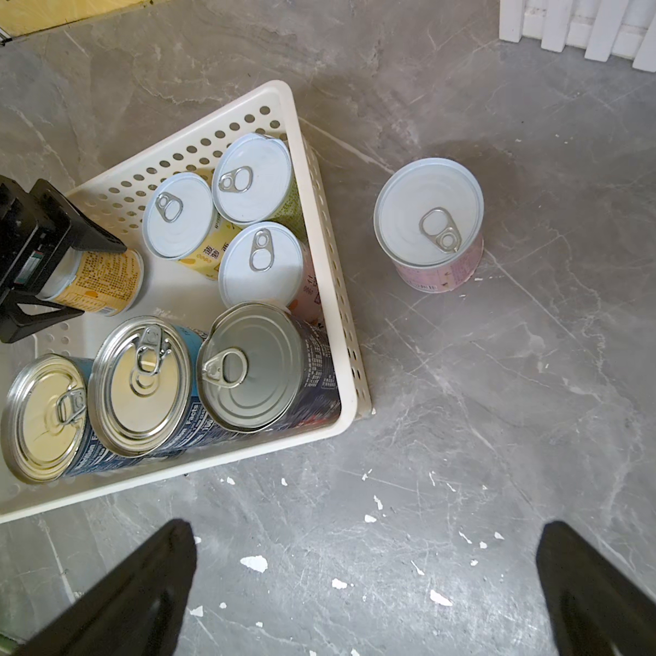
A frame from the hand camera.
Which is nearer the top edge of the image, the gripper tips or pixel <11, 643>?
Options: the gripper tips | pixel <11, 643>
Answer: the gripper tips
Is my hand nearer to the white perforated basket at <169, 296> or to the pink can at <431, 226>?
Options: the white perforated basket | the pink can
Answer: the pink can
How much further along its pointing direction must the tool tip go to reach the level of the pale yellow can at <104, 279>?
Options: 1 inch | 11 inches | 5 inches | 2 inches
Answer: 11 inches
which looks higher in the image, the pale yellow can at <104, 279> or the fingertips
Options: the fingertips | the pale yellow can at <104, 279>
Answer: the pale yellow can at <104, 279>
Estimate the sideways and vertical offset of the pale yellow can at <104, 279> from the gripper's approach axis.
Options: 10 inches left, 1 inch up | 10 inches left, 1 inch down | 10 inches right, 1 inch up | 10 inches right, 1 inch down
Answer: 10 inches left, 1 inch down
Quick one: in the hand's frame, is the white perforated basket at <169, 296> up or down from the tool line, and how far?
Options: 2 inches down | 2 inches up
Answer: 2 inches down
